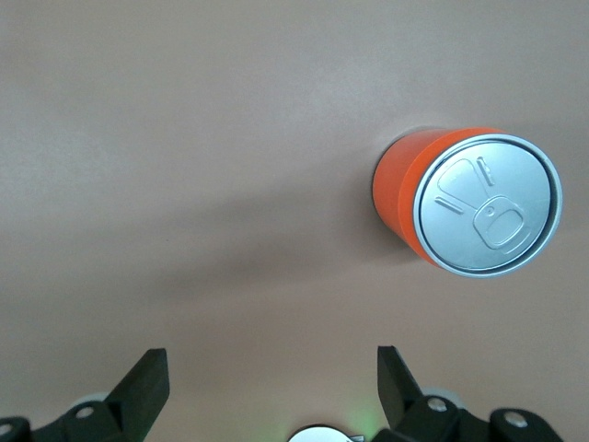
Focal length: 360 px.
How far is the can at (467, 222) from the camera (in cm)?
41.6
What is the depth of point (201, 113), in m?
0.577
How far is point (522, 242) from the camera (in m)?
0.406
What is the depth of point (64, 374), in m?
0.699
